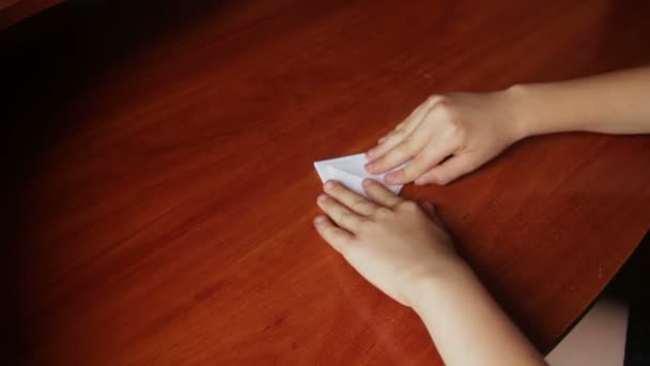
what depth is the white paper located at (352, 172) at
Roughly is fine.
831 mm

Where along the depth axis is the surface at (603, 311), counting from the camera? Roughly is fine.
1053 mm

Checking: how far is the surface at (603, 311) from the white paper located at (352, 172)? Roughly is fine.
413 mm

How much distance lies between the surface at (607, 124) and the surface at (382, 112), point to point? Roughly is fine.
220 mm

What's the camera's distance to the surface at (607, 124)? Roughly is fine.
860 mm

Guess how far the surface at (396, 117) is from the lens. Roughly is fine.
876 mm

